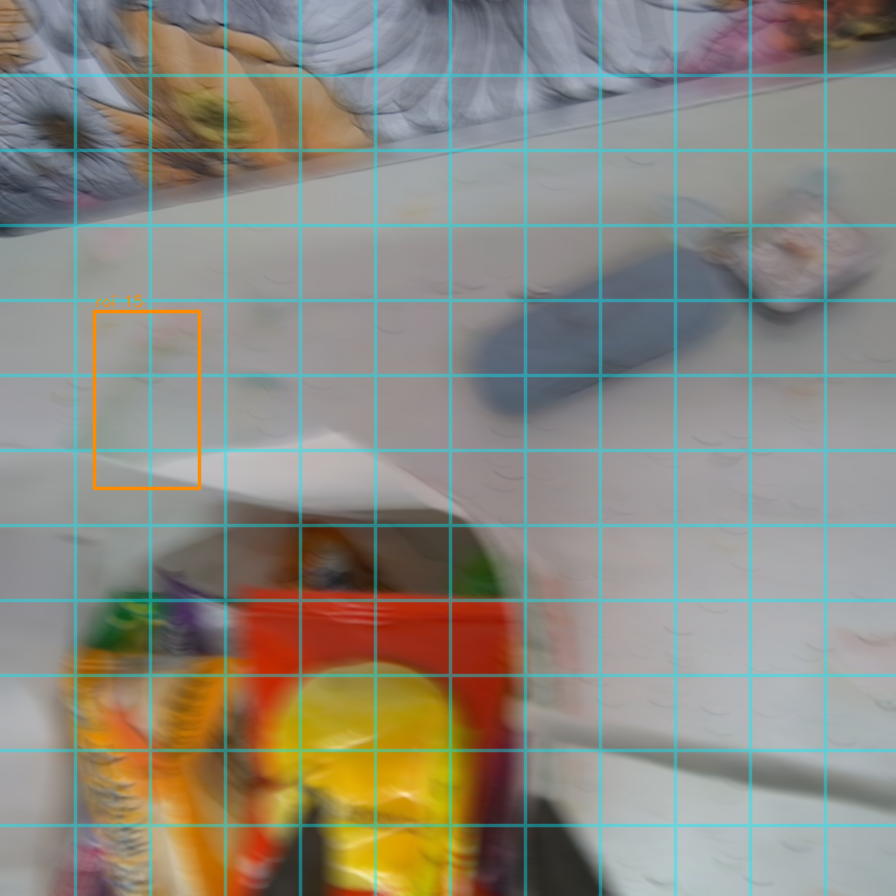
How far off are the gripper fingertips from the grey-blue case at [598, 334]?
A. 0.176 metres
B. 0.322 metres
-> B
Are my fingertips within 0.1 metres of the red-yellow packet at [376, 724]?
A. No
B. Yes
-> B
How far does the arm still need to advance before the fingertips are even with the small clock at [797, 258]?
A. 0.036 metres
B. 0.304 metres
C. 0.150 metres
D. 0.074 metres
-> B
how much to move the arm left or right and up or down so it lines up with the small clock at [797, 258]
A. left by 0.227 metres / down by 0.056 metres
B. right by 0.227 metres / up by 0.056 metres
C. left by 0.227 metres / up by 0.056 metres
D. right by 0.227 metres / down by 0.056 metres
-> B
